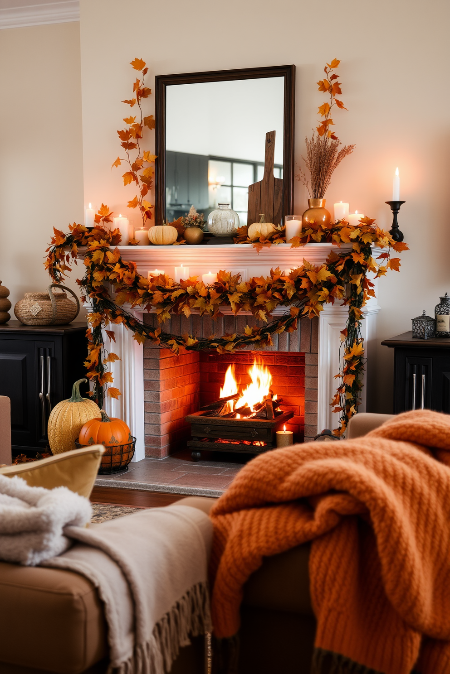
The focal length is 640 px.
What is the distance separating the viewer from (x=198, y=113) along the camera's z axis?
3.68 metres

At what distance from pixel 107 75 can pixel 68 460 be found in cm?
326

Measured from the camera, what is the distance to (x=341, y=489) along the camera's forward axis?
111cm

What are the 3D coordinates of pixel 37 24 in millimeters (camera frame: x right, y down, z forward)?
(-1286, -2147, 4379)

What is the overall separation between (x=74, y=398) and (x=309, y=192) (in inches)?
68.3

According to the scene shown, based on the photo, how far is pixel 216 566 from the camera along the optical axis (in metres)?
1.23

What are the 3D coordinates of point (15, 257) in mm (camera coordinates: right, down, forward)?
(-1501, -573, 4570)

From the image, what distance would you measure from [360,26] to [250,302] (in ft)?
5.16

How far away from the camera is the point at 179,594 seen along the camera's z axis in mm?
1097

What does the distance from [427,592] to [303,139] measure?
289 centimetres

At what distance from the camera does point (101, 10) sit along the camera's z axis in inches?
150

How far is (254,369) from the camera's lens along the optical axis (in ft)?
13.1

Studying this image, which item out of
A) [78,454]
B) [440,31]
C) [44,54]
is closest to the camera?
[78,454]

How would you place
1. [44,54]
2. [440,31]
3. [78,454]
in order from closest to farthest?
[78,454] < [440,31] < [44,54]

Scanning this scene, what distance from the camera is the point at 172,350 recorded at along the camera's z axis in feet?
11.7

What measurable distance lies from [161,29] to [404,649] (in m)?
3.57

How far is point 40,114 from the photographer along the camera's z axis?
175 inches

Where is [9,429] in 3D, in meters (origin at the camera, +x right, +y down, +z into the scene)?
(-0.97, 0.41, 2.87)

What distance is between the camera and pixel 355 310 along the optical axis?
3.19 metres

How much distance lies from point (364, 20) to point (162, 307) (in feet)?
6.09

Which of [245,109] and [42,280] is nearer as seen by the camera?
[245,109]

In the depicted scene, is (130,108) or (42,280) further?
(42,280)

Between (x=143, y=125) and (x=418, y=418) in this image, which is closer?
(x=418, y=418)
